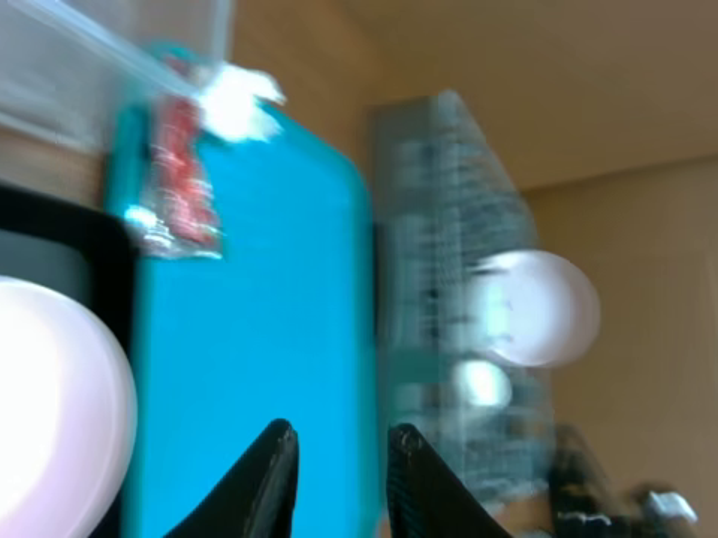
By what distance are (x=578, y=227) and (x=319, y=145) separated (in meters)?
0.861

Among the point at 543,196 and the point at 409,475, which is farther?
the point at 543,196

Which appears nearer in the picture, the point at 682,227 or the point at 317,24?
the point at 317,24

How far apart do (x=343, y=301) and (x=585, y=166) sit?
2.554ft

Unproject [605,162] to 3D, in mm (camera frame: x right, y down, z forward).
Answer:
(513, -224, 1028)

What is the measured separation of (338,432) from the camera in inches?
18.59

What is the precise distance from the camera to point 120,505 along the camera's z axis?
24.2 cm

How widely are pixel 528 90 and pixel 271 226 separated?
0.567m

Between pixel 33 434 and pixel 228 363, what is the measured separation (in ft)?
0.461

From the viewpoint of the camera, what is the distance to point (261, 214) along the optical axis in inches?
15.99

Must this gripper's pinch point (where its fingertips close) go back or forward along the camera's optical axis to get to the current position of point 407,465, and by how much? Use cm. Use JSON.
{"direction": "back", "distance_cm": 2.0}

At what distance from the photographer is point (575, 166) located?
104.9 centimetres

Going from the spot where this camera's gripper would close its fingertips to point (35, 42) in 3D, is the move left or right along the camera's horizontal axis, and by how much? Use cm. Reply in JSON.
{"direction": "left", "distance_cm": 12.2}

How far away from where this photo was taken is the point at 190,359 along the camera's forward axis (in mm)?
320

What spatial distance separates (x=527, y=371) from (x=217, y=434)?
26.48 inches

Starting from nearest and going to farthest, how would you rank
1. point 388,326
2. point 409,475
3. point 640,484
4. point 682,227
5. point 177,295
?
point 409,475 → point 177,295 → point 388,326 → point 640,484 → point 682,227

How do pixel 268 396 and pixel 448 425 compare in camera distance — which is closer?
pixel 268 396

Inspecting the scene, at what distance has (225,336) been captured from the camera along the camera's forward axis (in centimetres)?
35.1

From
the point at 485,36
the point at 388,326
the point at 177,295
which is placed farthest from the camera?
the point at 485,36

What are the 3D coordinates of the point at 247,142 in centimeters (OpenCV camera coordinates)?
(-9.3, -10.5, 40.1)

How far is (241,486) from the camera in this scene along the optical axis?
65 mm

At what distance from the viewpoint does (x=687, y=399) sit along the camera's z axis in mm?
972

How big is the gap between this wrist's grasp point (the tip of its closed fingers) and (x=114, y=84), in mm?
198

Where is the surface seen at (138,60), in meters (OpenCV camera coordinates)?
(-0.090, -0.085, 0.194)

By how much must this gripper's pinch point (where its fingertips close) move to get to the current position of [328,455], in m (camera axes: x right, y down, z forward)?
(-0.025, 0.139, 0.355)

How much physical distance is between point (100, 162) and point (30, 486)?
0.175 meters

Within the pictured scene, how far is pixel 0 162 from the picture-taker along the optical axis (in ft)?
0.766
